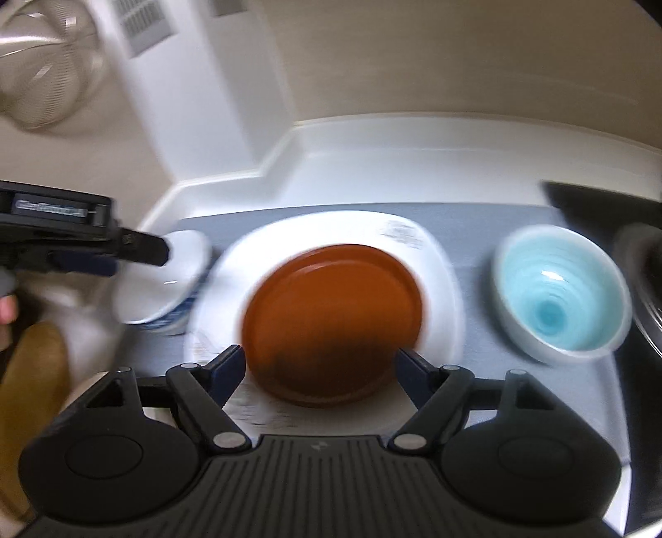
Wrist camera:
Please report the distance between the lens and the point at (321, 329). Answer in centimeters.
24.9 centimeters
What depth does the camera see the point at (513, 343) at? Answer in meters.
0.210 meters
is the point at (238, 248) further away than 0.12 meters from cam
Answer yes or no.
yes
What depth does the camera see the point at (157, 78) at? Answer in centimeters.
27.5 centimeters
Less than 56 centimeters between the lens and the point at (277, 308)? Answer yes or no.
yes
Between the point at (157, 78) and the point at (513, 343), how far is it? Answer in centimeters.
46.6 centimeters
